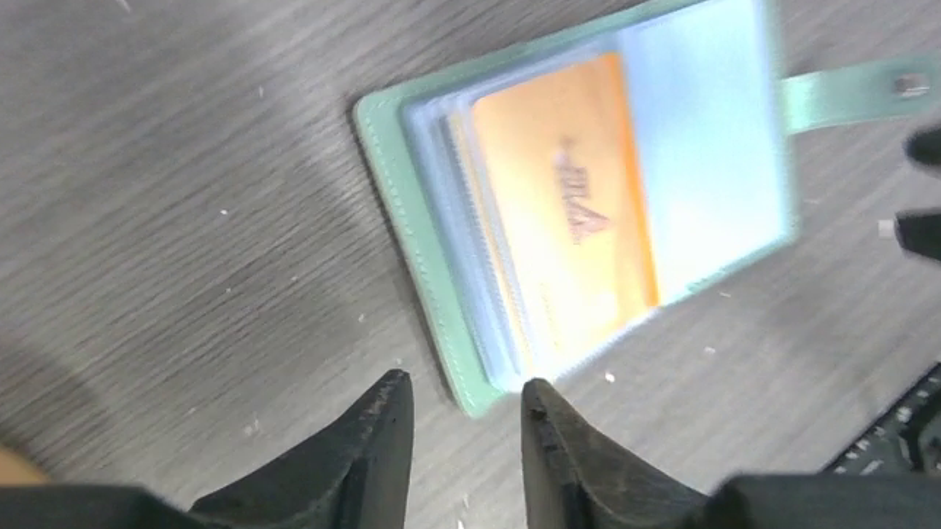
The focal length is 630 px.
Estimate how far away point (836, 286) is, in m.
0.280
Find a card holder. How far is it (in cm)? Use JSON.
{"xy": [579, 156], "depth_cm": 18.6}
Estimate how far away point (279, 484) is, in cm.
8.1
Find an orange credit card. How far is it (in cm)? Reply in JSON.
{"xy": [553, 124], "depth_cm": 17.9}
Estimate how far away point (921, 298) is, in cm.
31.1
